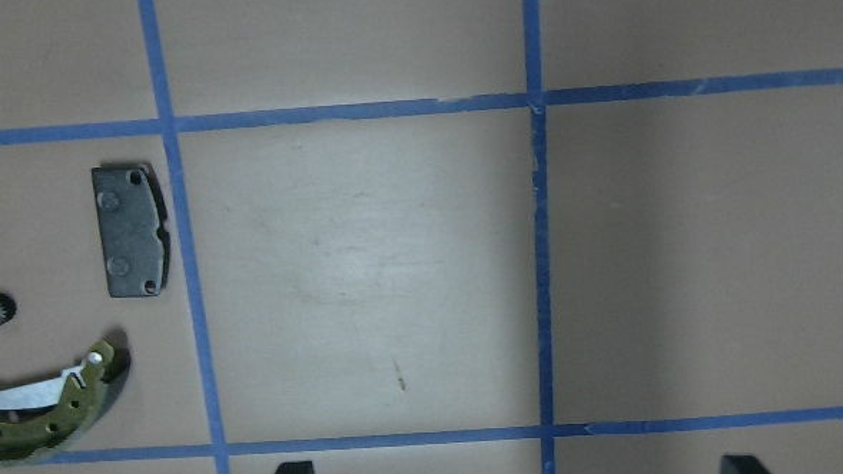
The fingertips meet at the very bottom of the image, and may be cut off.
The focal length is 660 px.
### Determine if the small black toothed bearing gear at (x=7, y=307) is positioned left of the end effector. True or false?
true

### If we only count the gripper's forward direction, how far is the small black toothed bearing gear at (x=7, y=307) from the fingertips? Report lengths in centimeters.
around 29.5cm

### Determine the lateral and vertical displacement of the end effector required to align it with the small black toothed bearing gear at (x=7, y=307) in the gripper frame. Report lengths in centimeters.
left: 33.0cm / down: 2.7cm

